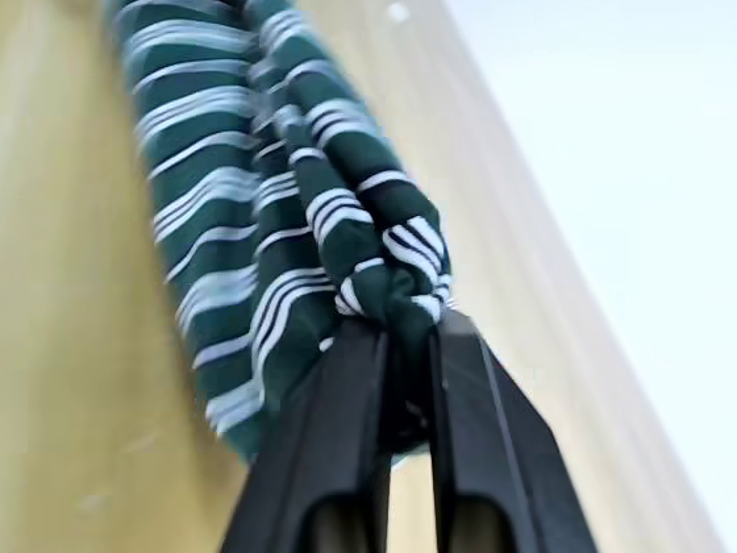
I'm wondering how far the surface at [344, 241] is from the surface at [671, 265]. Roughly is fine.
Roughly 67 centimeters.

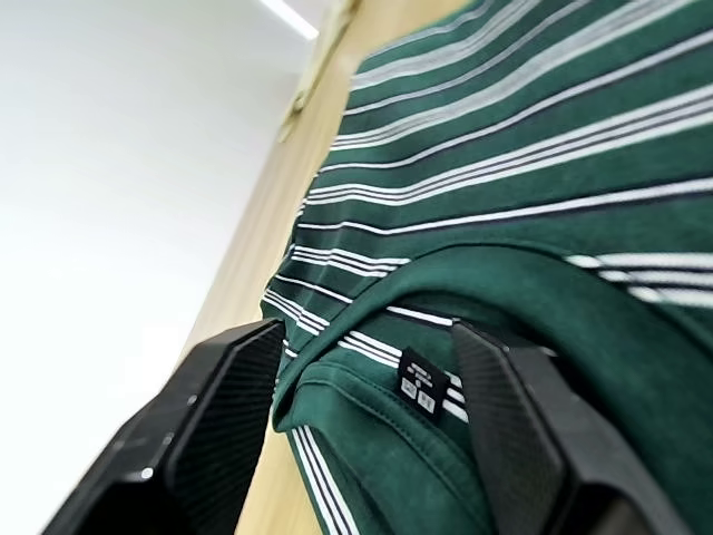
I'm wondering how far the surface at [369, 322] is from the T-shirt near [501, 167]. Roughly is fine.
Roughly 8 centimeters.

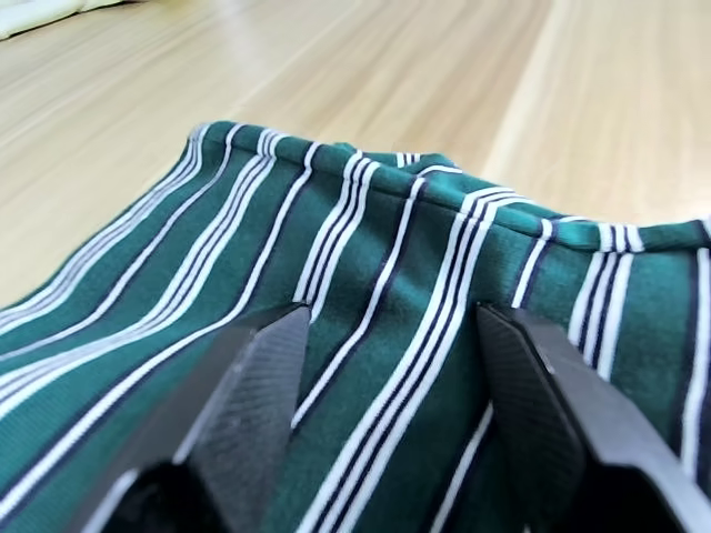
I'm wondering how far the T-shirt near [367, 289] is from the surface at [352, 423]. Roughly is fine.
Roughly 4 centimeters.

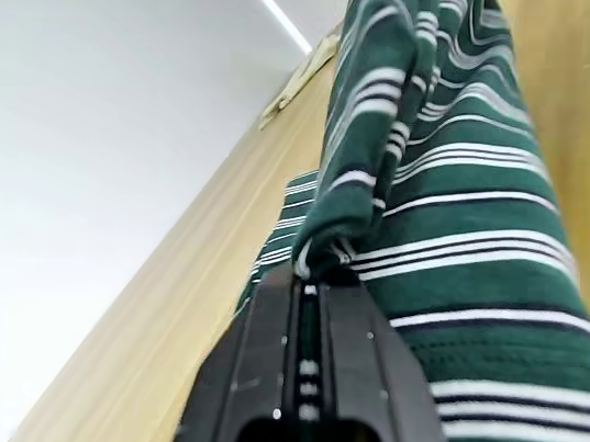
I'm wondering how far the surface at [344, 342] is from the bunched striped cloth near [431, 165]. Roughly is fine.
Roughly 7 centimeters.

